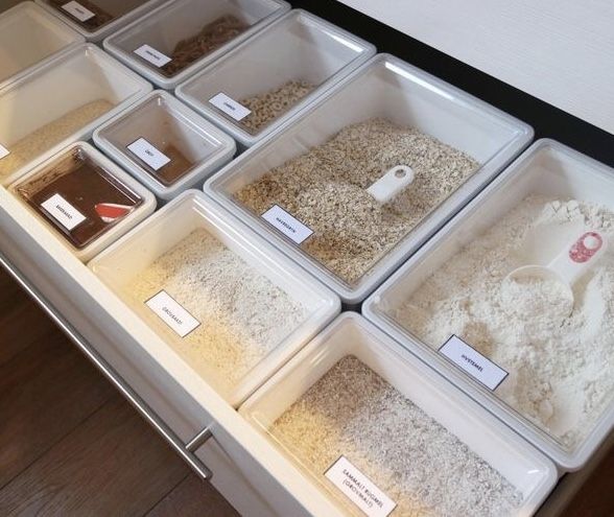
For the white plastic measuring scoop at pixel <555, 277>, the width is 0.06 m.
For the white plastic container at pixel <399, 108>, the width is 0.22 m.
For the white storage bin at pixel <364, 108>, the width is 0.21 m.
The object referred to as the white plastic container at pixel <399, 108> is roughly 0.35 m long.
